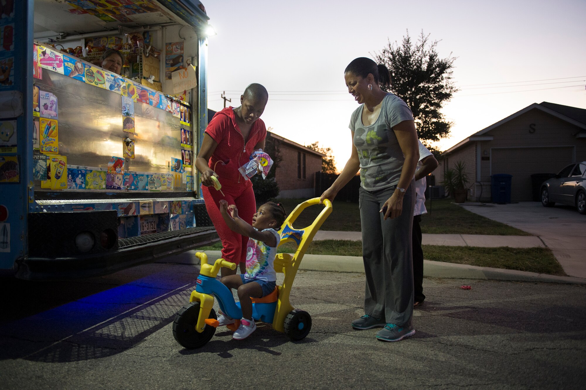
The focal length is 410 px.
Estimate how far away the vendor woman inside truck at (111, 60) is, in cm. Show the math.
Edge pixels: (102, 55), (123, 64)
Physical size ≈ 27.9 cm
Apparent size = √((123 − 102)² + (64 − 55)²) = 23 px
Depth = focal length × physical size ÷ apparent size = 410 × 27.9 ÷ 23 = 497.3 cm
